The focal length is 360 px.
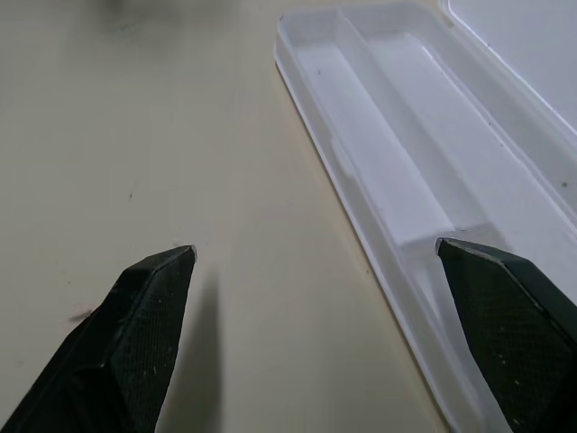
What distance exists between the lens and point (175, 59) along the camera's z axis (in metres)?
0.174

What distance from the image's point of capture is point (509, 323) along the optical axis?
70mm

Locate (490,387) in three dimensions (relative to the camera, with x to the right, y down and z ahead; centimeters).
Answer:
(4.5, 3.7, 7.6)

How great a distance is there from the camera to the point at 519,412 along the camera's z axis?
0.067 meters

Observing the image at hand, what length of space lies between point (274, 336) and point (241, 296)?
0.016 metres

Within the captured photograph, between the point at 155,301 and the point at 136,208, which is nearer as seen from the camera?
the point at 155,301

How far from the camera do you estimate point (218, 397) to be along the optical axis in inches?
3.83

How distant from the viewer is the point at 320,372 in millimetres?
103

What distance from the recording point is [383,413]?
0.324 ft

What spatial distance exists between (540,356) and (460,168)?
97 mm

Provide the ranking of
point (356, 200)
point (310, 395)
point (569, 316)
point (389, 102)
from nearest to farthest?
point (569, 316) → point (310, 395) → point (356, 200) → point (389, 102)

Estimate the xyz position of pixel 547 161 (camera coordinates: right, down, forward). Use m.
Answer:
(0.114, -0.025, 0.149)

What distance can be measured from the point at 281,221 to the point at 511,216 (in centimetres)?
8.8

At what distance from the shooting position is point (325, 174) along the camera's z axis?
5.52 inches

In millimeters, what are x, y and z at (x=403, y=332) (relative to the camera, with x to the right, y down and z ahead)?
(38, 36, 110)

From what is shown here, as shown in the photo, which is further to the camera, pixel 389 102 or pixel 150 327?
pixel 389 102

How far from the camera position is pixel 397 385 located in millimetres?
103

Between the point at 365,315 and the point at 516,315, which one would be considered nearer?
the point at 516,315

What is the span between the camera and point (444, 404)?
0.099 metres

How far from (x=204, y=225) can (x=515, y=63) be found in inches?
7.15

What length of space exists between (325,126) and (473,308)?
0.289 ft

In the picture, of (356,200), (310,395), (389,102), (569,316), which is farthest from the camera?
(389,102)

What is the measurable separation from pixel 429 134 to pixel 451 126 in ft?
0.043
